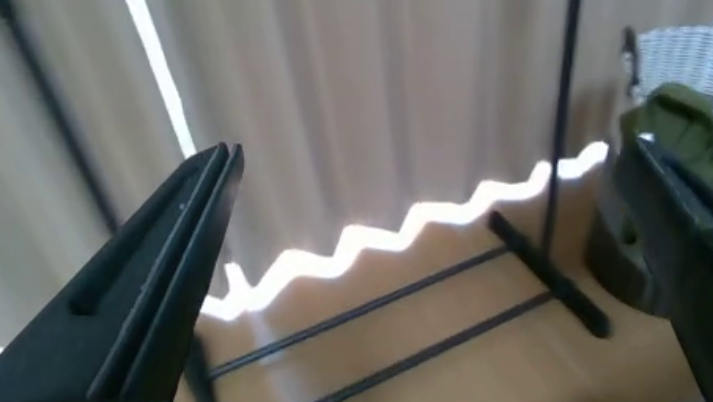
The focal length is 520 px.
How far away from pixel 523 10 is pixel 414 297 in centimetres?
65.2

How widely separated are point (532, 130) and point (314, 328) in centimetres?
70.1

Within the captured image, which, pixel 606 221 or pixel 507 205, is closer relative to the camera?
pixel 606 221

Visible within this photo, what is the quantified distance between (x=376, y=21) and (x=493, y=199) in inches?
23.19

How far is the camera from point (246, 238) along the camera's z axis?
1.107 meters

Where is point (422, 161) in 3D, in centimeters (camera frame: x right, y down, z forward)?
(15.7, -9.5, 119.9)

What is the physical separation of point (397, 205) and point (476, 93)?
12.48 inches

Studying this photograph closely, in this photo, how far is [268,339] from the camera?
42.56 inches

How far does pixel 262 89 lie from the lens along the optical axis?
0.945 m

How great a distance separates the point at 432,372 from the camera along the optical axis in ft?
3.191

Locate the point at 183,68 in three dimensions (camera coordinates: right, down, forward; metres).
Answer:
(-0.290, -0.224, 0.862)

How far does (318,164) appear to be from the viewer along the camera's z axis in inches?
42.14

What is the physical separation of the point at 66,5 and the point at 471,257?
3.010 feet

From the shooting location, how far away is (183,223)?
161mm

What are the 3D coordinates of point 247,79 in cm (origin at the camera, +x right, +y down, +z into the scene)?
(-19.8, -22.3, 93.4)

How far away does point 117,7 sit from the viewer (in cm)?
76.8

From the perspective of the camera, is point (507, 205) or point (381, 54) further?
point (507, 205)

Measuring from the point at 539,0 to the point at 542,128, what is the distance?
0.329m

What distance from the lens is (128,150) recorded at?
3.081 feet

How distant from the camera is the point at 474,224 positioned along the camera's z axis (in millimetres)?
1261

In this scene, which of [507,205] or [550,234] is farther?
[507,205]
